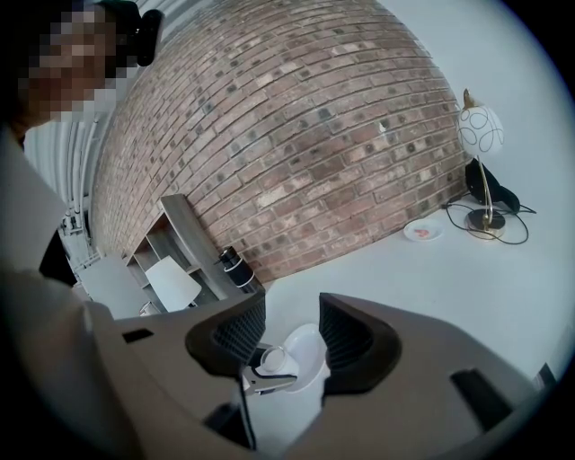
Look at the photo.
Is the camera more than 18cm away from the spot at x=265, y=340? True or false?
true

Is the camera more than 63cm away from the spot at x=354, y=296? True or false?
false

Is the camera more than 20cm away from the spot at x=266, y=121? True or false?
true

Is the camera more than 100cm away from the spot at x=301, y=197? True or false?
false

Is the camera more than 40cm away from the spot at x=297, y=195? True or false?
true

